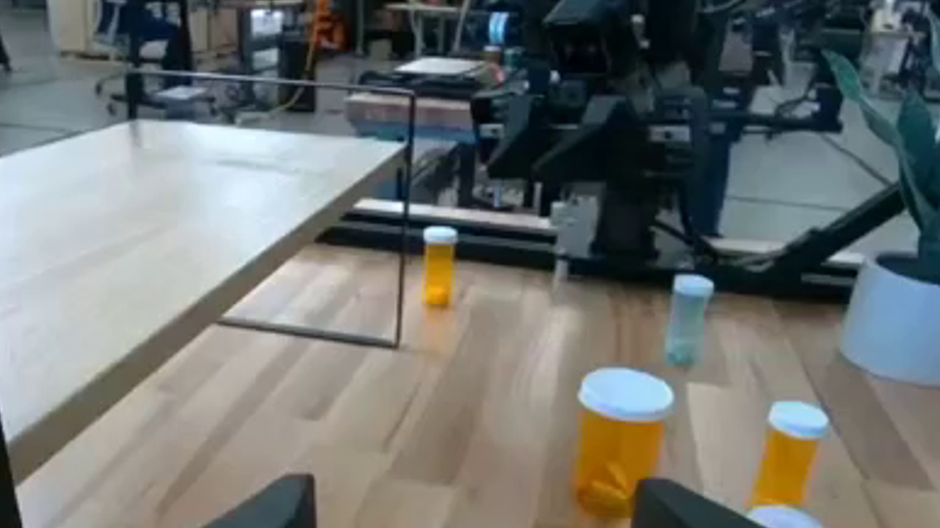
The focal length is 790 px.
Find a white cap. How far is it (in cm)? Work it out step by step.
Pixel: (624, 395)
Edges: (584, 384), (671, 406)
Size in the image = √((671 − 584)² + (406 − 384)²) = 90 px
Actual size ≈ 4.3 cm
Distance = focal length × actual size / size in the image = 790 × 4.3 / 90 = 37.7 cm
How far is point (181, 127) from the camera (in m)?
0.53
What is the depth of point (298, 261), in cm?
74.0
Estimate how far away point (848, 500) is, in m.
0.43
